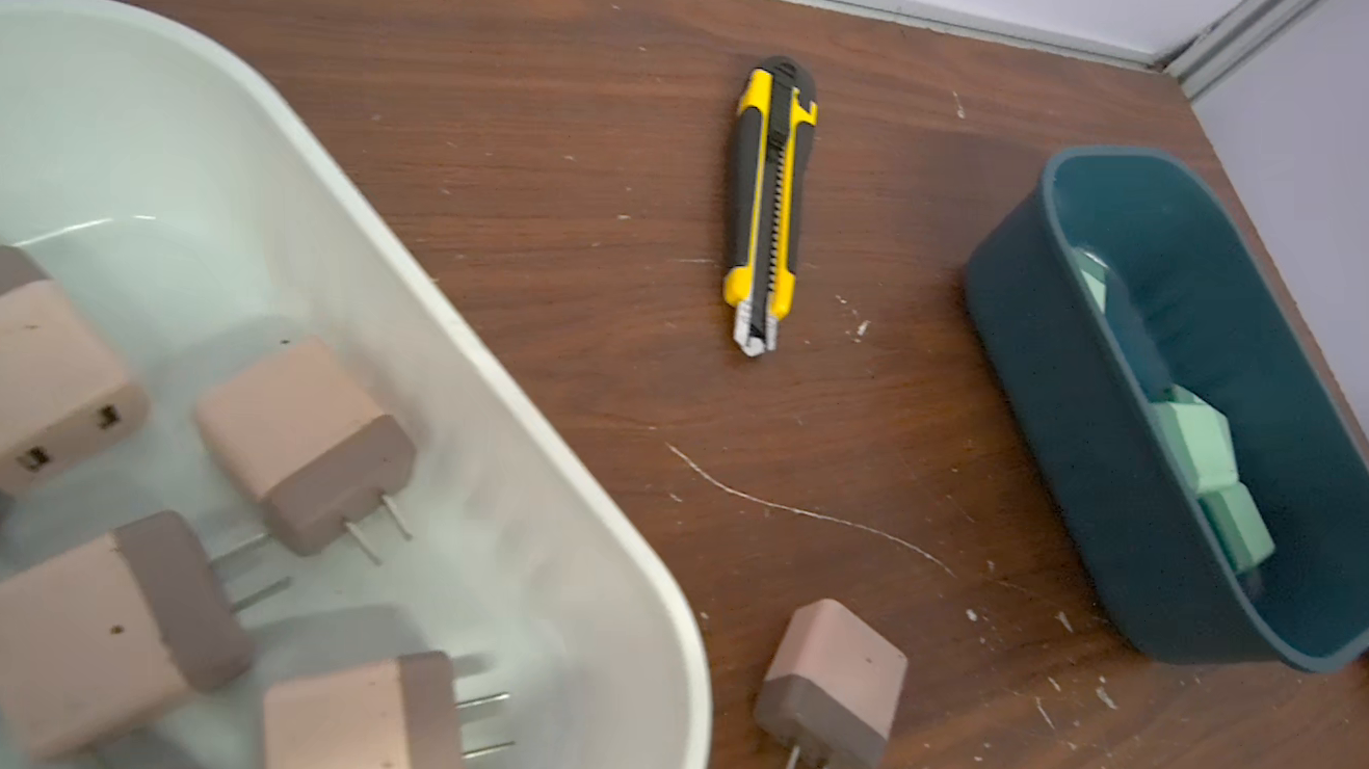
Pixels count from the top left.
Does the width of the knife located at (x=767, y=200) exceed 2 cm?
Yes
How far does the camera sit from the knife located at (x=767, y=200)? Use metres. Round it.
About 0.32 m from the camera.
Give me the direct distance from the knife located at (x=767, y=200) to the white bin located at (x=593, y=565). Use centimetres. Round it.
Straight line: 20 cm.
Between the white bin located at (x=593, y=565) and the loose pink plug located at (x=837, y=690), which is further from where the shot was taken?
The loose pink plug.
